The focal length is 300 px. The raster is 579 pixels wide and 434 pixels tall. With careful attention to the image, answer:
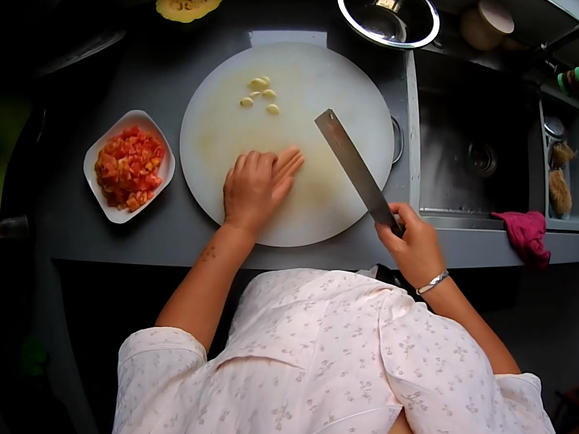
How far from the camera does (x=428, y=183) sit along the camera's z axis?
117.0cm

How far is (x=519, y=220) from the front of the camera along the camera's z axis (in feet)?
1.738

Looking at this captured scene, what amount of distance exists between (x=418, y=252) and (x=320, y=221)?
179 mm

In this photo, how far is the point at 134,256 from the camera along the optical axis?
50.8 centimetres

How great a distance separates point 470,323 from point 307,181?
13.11 inches

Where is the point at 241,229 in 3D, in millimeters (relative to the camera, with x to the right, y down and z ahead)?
(-68, 18, 425)

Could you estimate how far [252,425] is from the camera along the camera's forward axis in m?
0.160

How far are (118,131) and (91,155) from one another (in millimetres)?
72

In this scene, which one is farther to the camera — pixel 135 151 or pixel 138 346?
pixel 135 151

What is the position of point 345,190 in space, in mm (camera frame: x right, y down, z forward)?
(92, -45, 498)

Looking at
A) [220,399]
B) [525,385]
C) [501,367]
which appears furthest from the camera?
[501,367]

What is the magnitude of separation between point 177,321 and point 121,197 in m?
0.286

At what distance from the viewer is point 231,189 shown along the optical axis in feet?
1.463

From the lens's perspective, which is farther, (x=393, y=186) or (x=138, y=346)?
(x=393, y=186)

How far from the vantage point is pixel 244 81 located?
50.7 centimetres

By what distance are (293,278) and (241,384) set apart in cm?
27.8

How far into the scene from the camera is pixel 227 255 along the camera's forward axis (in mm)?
404

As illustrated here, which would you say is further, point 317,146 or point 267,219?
point 317,146

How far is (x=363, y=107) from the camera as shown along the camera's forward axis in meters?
0.498

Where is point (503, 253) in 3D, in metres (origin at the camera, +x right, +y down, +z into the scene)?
(0.466, 0.073, 0.536)

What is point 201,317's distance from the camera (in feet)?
1.159

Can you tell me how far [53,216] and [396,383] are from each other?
0.725 meters

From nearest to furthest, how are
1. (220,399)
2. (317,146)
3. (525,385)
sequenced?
(220,399) → (525,385) → (317,146)
